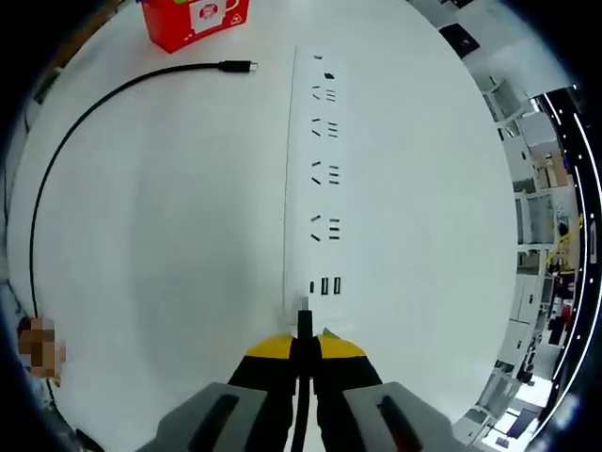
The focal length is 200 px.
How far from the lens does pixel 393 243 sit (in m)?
0.159

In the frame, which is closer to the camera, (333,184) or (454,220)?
(333,184)

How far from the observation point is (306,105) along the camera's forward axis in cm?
14.1

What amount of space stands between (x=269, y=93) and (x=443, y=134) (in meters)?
0.227

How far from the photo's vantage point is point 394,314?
159mm

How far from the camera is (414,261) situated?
6.51 inches

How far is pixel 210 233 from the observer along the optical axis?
12.1 cm

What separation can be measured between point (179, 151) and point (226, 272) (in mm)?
96

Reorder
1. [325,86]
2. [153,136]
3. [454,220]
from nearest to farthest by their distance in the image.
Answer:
[153,136], [325,86], [454,220]

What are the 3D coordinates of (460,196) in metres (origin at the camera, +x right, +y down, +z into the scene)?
(0.203, -0.053, 0.194)

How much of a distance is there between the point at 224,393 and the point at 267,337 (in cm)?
8.4

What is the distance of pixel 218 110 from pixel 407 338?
0.269m

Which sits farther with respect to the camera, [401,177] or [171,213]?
[401,177]

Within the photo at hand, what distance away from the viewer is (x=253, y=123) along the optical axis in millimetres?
130

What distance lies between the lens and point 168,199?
114mm

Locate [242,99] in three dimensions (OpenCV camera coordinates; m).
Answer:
(-0.049, -0.112, 0.127)

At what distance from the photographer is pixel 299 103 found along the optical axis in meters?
0.140

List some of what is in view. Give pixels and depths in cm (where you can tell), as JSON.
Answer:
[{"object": "power strip", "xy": [310, 169], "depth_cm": 14.0}, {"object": "black cable", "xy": [55, 159]}]
